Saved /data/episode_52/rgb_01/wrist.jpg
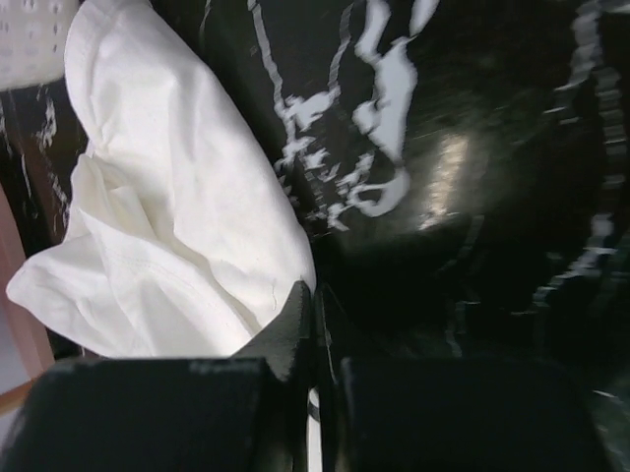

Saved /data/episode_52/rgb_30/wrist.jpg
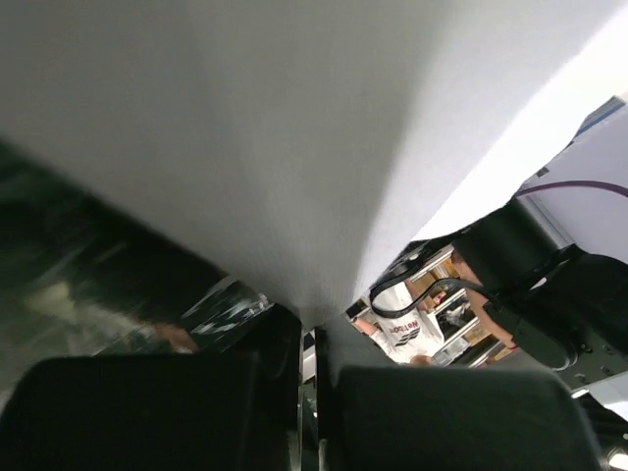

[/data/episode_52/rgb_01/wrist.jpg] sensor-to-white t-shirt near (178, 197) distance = 170 millimeters
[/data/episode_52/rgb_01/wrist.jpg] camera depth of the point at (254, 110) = 148 millimeters
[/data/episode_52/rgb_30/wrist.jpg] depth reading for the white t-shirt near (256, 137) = 64 millimeters
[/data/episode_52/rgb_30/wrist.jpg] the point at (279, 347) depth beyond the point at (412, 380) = 48 millimeters
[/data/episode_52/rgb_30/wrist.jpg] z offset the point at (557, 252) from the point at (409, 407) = 260 millimeters
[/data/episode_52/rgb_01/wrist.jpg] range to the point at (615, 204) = 84 millimeters
